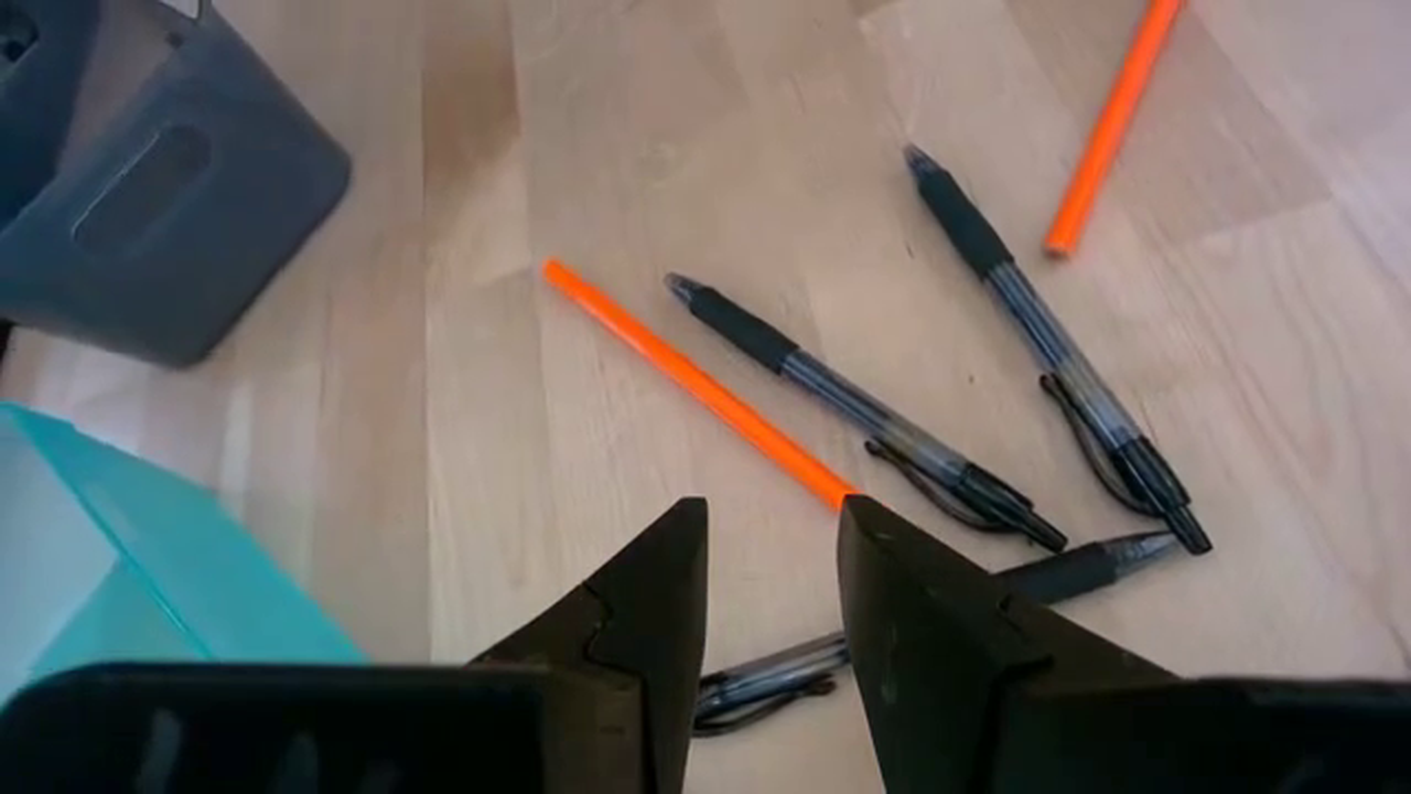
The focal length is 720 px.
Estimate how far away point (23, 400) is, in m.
0.33
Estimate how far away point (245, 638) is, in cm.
18.7
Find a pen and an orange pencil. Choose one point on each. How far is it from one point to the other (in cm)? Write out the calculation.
Pen: at (1138, 477), depth ~ 17.4 cm
Orange pencil: at (1061, 243), depth ~ 20.3 cm
Gap in the image plane ~ 6.4 cm
Depth gap = 20.3 - 17.4 = 2.9 cm
Distance = sqrt(gap in the image plane**2 + depth gap**2) = sqrt(6.4**2 + 2.9**2) = 7.0 cm
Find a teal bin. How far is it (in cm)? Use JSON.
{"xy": [199, 596], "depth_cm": 19.1}
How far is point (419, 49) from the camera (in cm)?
34.3
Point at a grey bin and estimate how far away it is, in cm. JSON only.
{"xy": [173, 173], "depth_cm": 25.6}
